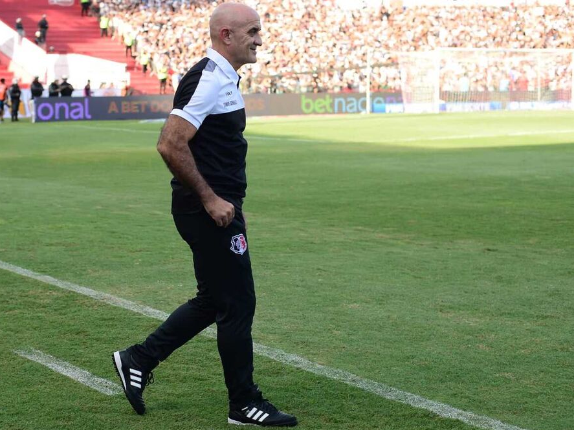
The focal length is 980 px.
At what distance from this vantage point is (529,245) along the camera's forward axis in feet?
30.1

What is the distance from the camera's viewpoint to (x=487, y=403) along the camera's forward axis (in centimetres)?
461

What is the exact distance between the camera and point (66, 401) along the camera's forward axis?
468cm

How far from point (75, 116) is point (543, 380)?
107 feet

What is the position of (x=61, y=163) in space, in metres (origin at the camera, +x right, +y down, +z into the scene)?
(-4.30, -0.97, 18.66)

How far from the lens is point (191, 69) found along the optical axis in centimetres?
423

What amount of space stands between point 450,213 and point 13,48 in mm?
35517

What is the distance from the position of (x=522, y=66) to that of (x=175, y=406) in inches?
1594

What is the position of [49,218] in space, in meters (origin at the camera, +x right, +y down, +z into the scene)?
(-2.72, 0.04, 11.24)

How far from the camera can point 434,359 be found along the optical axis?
5381 millimetres

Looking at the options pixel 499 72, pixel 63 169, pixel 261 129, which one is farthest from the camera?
pixel 499 72

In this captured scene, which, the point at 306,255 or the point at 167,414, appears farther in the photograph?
the point at 306,255

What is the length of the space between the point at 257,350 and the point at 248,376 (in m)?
1.20

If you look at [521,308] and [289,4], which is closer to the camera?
[521,308]

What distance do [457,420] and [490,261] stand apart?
4147 mm

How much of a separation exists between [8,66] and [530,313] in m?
40.2

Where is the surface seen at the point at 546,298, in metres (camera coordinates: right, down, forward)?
(1.82, 0.58, 6.93)

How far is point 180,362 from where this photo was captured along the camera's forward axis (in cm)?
542

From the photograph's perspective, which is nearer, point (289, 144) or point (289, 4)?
point (289, 144)

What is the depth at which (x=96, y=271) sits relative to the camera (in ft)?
26.3

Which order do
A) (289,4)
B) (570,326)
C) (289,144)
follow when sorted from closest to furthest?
(570,326), (289,144), (289,4)

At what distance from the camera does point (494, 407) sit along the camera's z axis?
4.57 m

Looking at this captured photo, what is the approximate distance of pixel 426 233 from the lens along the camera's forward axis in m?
9.94
